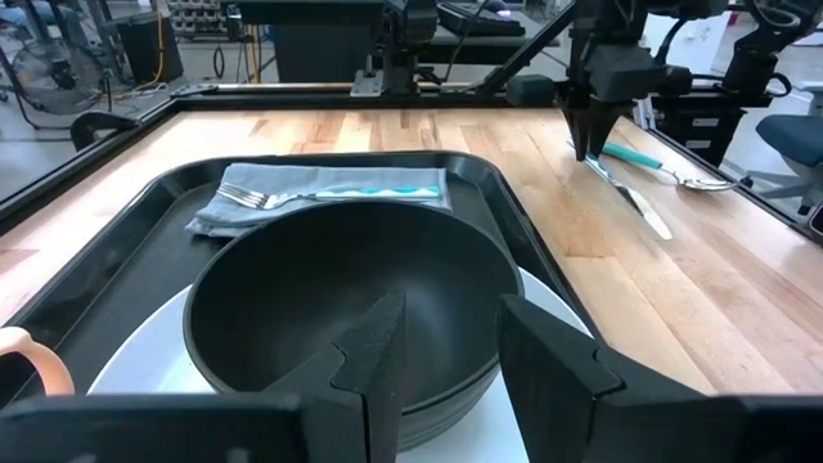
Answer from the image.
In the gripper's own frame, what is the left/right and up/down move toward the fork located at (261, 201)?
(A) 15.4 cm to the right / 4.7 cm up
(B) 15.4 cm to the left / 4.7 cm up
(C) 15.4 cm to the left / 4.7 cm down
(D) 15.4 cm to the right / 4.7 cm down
C

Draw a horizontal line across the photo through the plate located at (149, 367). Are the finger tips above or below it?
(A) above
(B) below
A

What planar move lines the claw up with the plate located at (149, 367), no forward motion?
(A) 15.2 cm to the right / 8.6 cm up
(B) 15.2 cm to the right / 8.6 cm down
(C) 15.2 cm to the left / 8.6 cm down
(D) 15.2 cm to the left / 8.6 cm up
C

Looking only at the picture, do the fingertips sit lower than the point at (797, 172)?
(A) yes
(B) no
A

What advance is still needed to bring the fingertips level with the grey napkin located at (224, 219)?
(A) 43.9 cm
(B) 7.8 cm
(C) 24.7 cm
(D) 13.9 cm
C

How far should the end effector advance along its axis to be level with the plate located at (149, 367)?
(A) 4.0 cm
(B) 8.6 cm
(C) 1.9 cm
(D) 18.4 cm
B

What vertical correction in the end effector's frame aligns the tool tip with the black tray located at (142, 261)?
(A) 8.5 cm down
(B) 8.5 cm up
A

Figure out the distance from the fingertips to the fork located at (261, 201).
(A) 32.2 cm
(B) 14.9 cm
A

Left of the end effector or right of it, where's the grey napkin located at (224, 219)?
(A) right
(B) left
B

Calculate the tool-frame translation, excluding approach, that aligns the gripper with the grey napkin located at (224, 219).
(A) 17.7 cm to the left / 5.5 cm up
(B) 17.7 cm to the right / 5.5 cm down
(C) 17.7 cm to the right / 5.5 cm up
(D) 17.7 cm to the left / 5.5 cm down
D

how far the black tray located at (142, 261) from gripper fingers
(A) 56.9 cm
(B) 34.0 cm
B

